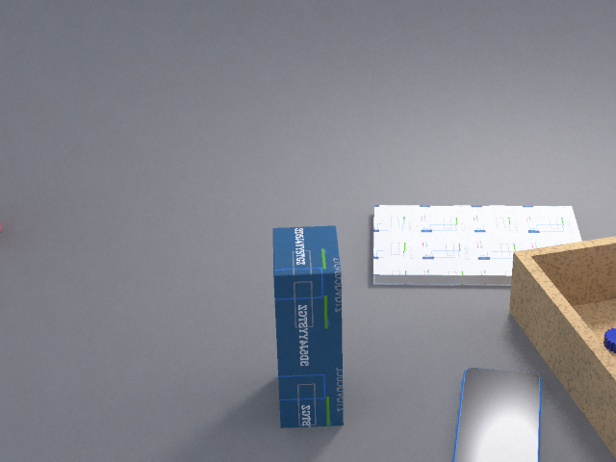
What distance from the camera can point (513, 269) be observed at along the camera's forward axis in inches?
49.03

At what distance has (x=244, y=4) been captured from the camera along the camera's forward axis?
2202 mm

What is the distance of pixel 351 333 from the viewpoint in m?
1.25

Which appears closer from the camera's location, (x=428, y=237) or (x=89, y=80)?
(x=428, y=237)

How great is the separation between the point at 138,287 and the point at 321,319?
1.156 feet

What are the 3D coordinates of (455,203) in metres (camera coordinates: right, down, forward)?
(0.187, -0.035, 1.494)

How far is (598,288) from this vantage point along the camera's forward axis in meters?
1.27

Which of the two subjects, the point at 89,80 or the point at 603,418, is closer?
the point at 603,418

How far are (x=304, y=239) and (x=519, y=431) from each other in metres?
0.27

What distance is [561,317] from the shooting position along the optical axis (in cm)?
113.8

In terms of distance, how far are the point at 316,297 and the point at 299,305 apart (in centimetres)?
1.6

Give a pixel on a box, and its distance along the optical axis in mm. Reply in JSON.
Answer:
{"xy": [308, 325], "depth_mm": 1055}

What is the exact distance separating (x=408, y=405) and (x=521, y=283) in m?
0.19

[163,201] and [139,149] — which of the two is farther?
[139,149]

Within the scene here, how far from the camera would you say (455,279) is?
1.32m

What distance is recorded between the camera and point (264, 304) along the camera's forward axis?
1300 millimetres

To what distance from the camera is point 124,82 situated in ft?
6.17

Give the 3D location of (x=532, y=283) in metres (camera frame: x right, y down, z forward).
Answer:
(0.229, 0.053, 1.198)
